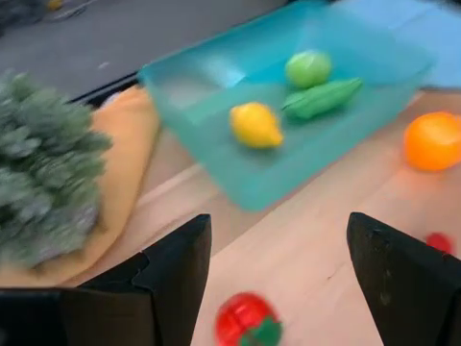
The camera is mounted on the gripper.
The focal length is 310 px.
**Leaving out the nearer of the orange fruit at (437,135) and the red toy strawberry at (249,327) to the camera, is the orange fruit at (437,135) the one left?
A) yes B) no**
A

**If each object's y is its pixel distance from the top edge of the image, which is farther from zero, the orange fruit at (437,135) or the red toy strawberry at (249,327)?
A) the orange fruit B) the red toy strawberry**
B

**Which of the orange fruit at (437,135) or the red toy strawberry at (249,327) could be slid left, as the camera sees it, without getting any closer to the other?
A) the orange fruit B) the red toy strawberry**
B

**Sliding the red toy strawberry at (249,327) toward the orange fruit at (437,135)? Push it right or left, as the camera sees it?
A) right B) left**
A

